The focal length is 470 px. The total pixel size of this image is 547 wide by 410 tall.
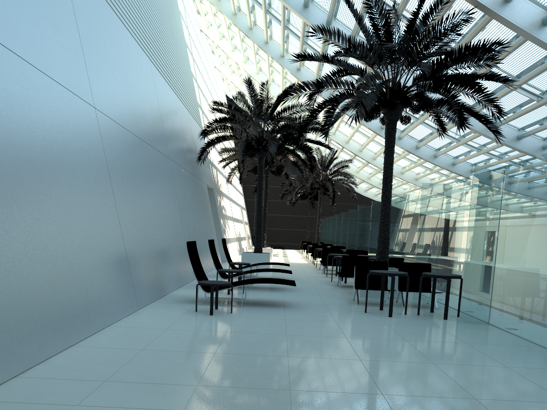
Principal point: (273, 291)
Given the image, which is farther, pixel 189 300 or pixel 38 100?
pixel 189 300

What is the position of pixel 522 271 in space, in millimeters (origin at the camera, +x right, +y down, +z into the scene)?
(3717, -293, 6962)

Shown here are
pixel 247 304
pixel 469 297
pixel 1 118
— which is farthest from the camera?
pixel 247 304

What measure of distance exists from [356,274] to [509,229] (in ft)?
10.9

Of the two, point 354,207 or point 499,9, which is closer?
point 499,9

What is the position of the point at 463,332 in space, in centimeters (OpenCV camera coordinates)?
(290, 62, 712)

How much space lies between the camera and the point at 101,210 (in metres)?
6.87

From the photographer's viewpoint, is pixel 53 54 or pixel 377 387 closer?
pixel 377 387

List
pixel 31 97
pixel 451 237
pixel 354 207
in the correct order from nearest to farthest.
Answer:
pixel 31 97, pixel 451 237, pixel 354 207

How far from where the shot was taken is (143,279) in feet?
27.2

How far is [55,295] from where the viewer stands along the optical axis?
510 cm

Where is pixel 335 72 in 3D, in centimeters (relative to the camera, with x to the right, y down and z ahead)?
(153, -538, 1145)

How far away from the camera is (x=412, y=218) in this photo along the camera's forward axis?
42.3 ft

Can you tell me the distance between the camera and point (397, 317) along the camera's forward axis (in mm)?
8211

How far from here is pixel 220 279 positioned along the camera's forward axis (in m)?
13.3

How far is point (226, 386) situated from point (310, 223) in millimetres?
37839

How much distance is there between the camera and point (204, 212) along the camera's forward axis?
16.7 meters

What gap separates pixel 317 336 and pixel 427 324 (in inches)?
89.7

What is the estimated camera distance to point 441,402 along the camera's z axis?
4.00m

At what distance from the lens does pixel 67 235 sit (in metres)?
5.63

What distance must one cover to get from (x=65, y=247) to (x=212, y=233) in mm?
12524

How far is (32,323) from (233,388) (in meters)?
2.13

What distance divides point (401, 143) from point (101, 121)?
17.6 metres
